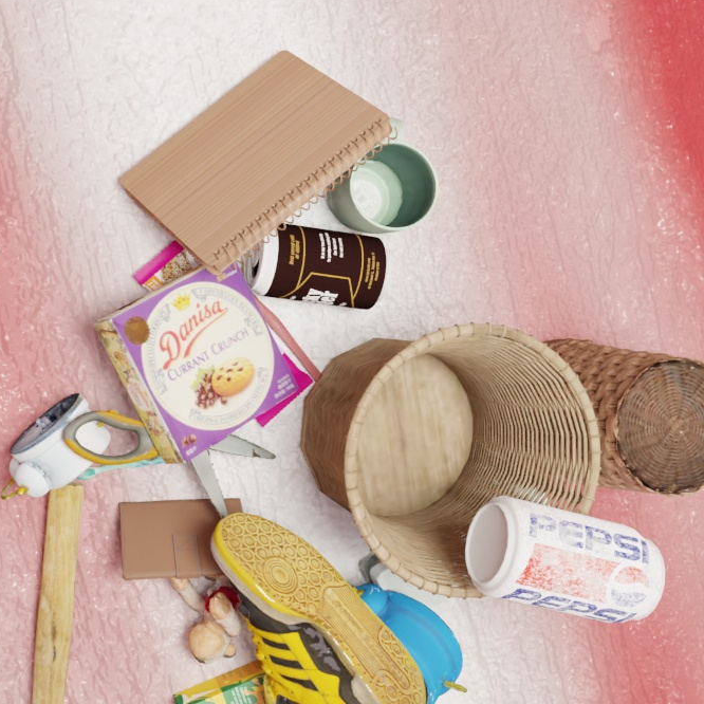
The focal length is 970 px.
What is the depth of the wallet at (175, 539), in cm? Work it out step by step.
Edges: (119, 520), (219, 520)
Physical size ≈ 9.5 cm
Size in pixels = 219 − 119 = 100 px
Distance = focal length × physical size / size in pixels = 970 × 9.5 / 100 = 92.2 cm
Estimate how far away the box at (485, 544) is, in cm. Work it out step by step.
Edges: (364, 569), (556, 582)
Physical size ≈ 19.4 cm
Size in pixels = √((556 − 364)² + (582 − 569)²) = 192 px
Distance = focal length × physical size / size in pixels = 970 × 19.4 / 192 = 98.0 cm
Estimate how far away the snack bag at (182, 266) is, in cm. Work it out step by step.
Edges: (164, 246), (296, 398)
Physical size ≈ 19.6 cm
Size in pixels = √((296 − 164)² + (398 − 246)²) = 201 px
Distance = focal length × physical size / size in pixels = 970 × 19.6 / 201 = 94.6 cm
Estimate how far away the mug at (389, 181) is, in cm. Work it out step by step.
Edges: (347, 227), (425, 158)
Physical size ≈ 10.0 cm
Size in pixels = √((425 − 347)² + (227 − 158)²) = 104 px
Distance = focal length × physical size / size in pixels = 970 × 10.0 / 104 = 93.3 cm
